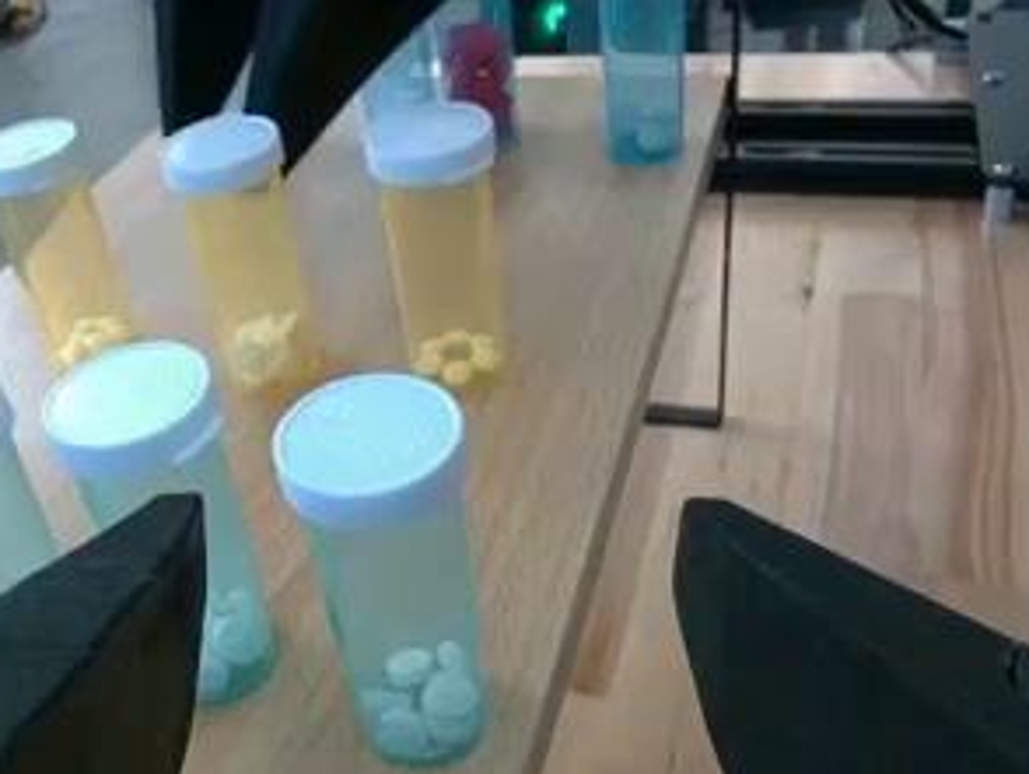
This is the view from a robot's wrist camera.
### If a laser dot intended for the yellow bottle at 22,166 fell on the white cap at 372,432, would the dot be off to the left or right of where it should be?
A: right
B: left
A

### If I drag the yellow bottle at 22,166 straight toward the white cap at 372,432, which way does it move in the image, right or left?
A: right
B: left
A

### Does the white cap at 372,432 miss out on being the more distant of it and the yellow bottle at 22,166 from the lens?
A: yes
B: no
A

